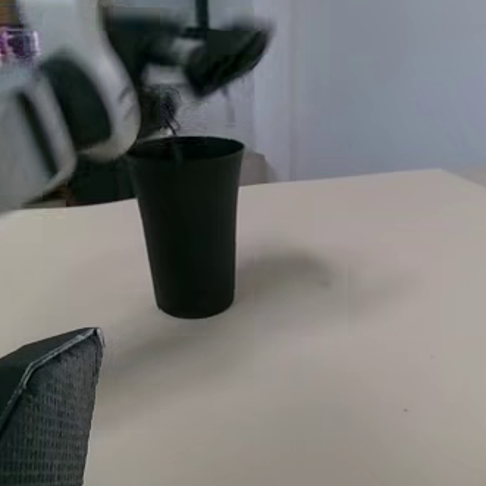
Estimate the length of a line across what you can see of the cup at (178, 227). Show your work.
Real size ≈ 5.8 cm
Endpoints: (143, 227), (235, 227)
Apparent size = 235 - 143 = 92 px
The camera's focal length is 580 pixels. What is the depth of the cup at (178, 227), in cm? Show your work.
Depth = focal length × real size / apparent size = 580 × 5.8 / 92 = 36.6 cm
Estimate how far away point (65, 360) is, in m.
0.083
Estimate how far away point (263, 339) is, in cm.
36.9
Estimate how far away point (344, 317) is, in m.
0.391
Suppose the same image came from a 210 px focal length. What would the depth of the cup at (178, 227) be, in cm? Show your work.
Depth = focal length × real size / apparent size = 210 × 5.8 / 92 = 13.2 cm
